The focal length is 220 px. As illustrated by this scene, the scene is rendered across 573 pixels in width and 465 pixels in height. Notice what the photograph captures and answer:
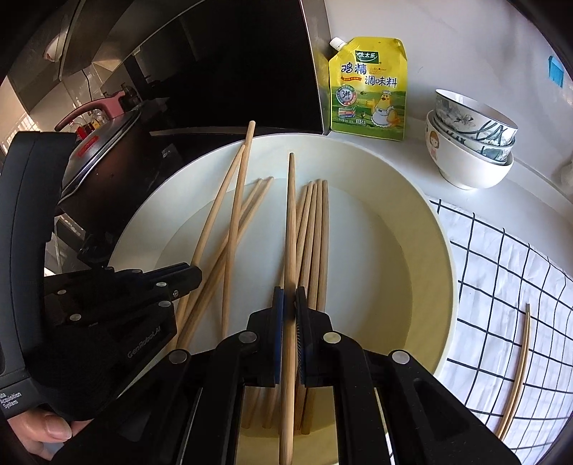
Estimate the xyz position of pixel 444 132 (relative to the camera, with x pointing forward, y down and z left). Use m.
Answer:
(0.181, -0.127, -0.180)

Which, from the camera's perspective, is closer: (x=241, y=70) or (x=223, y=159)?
(x=223, y=159)

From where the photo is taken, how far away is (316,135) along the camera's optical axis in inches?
7.77

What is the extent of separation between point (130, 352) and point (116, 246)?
16.2 centimetres

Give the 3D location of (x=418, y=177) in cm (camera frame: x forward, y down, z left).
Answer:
(25.6, -9.2, -18.0)

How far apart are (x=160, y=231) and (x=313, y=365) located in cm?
22.7

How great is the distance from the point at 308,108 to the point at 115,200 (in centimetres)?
30.4

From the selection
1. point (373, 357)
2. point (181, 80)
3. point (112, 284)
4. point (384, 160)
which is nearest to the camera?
point (373, 357)

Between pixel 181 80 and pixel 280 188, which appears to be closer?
pixel 280 188

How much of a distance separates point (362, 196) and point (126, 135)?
282mm

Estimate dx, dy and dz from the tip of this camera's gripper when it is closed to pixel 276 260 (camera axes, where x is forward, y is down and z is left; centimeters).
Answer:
(6.8, -2.2, 1.1)

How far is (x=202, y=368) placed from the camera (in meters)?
0.067

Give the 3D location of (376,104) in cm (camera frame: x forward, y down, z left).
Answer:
(27.2, -21.6, -13.8)

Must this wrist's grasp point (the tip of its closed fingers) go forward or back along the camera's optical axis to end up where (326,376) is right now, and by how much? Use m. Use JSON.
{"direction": "back", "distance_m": 0.062}

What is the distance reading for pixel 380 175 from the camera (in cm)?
17.3

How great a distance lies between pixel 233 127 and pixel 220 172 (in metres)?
0.229

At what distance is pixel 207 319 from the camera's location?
0.179 meters

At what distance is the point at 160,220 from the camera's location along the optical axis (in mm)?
221

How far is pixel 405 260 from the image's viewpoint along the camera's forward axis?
0.564ft

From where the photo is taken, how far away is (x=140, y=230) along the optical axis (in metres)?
0.200

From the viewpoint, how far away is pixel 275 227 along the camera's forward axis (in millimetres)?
217

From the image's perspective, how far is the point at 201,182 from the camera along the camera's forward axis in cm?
23.6

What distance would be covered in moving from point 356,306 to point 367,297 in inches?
0.46

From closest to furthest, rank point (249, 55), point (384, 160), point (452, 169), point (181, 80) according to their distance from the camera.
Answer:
point (384, 160) → point (452, 169) → point (249, 55) → point (181, 80)

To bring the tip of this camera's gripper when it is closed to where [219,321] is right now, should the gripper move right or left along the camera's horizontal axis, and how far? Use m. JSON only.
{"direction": "left", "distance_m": 0.060}

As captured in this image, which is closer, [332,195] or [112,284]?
[112,284]

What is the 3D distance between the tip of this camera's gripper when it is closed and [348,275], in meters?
0.069
